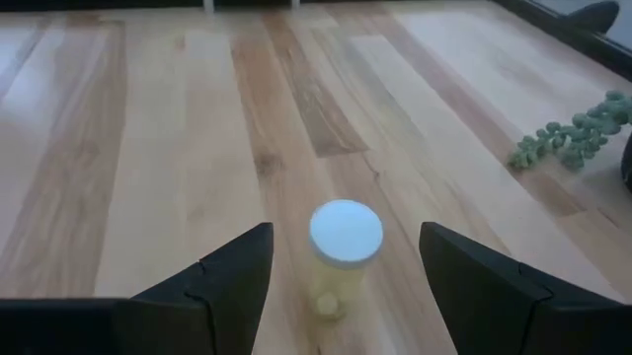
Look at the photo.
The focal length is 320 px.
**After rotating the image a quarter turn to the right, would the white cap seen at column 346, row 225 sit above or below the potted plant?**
Above.

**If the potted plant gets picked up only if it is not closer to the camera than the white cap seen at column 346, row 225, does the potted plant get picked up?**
Yes.

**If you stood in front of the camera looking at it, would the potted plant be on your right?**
No.

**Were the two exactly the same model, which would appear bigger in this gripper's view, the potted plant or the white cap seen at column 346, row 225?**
The white cap.

